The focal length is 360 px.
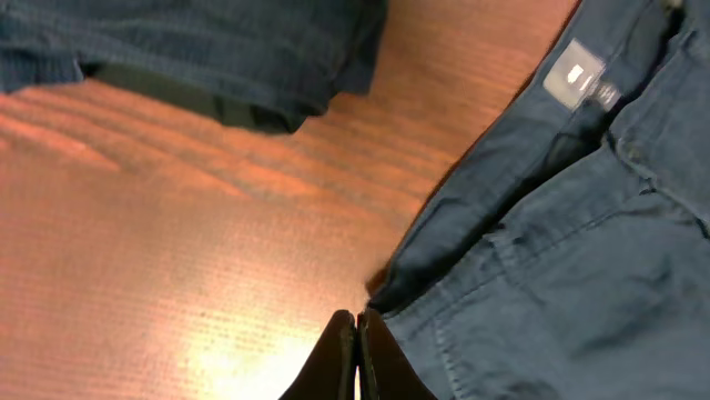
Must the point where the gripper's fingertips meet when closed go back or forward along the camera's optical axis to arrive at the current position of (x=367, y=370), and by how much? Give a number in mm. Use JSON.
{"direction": "back", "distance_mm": 30}

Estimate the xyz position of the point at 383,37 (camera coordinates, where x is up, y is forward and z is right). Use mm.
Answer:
(107, 235, 16)

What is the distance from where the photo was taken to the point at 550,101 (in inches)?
9.83

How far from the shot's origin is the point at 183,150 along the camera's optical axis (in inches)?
8.57

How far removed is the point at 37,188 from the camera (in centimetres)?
20.7

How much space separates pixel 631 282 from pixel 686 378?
3.20 inches

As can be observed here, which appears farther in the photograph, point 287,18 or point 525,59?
point 525,59

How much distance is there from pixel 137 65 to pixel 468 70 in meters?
0.195

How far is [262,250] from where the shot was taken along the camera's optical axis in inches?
8.82

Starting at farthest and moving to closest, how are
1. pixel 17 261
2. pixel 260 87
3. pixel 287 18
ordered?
pixel 17 261, pixel 260 87, pixel 287 18

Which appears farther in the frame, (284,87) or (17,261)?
(17,261)

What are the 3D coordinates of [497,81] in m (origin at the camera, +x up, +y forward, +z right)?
(0.081, 0.245, 0.095)

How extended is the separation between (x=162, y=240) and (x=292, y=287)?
3.27 inches

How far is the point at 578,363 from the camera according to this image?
0.823ft

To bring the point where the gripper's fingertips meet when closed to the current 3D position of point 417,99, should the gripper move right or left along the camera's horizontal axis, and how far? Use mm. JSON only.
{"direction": "right", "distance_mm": 40}

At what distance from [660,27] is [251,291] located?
344 millimetres

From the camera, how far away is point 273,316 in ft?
0.738

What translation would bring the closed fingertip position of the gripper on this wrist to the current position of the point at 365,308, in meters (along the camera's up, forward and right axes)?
(-0.035, 0.137, 0.005)

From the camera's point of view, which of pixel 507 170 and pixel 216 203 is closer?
pixel 216 203

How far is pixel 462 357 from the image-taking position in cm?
23.5

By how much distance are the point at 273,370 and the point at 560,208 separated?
0.219m

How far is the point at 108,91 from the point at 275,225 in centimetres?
12.6

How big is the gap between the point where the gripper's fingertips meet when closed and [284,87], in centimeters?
10.6

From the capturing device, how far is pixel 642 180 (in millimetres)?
258

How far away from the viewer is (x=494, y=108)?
244mm

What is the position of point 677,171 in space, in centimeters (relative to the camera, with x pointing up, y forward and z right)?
(2.2, 26.3, 23.5)

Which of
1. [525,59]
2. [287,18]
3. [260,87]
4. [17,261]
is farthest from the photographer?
[525,59]
